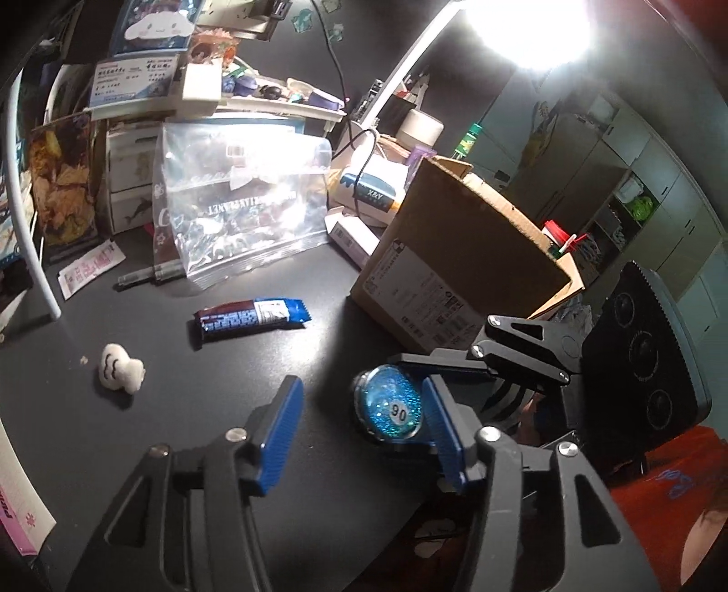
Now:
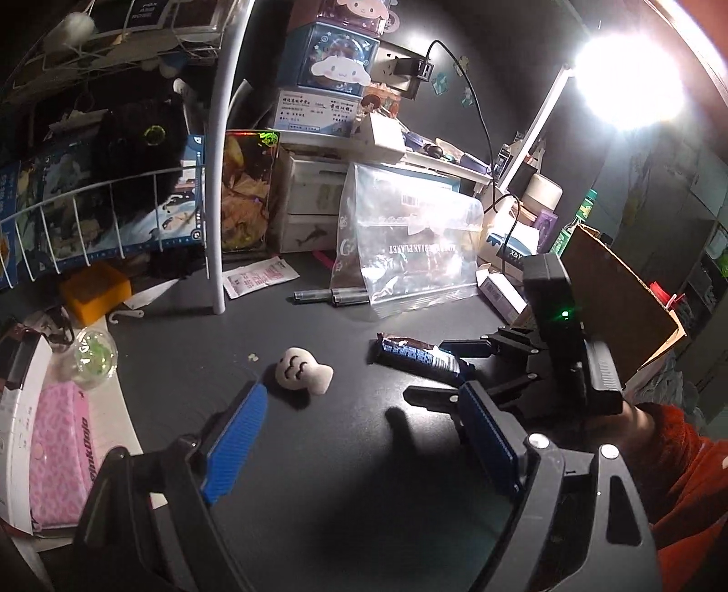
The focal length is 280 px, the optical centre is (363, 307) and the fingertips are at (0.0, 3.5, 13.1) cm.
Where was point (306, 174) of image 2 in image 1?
[121, 147]
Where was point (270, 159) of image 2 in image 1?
[85, 141]
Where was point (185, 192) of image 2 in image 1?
[7, 207]
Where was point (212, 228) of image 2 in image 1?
[22, 241]
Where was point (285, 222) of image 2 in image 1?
[110, 202]
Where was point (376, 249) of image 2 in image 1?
[192, 214]
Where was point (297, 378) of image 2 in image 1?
[113, 377]
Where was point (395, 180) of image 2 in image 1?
[216, 132]
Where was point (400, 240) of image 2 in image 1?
[222, 198]
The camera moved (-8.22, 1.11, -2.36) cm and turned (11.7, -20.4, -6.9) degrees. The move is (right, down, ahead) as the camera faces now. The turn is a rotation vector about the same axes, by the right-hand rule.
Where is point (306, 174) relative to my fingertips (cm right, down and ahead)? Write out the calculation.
In image 1: (121, 147)
Lens distortion: too large to triangulate
Depth ≈ 28.8 cm
Right of the camera ≈ -6.5 cm
Down from the camera ≈ -15.2 cm
Offset = (right, down, depth) − fingertips = (-6.5, -15.2, 28.8) − (0.0, 3.5, 13.1) = (-6.5, -18.7, 15.7) cm
Between the fingers? no
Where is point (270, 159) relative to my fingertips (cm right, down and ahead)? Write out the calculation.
In image 1: (85, 141)
Lens distortion: too large to triangulate
Depth ≈ 26.0 cm
Right of the camera ≈ -10.0 cm
Down from the camera ≈ -16.0 cm
Offset = (right, down, depth) − fingertips = (-10.0, -16.0, 26.0) − (0.0, 3.5, 13.1) = (-10.0, -19.5, 12.9) cm
Between the fingers? no
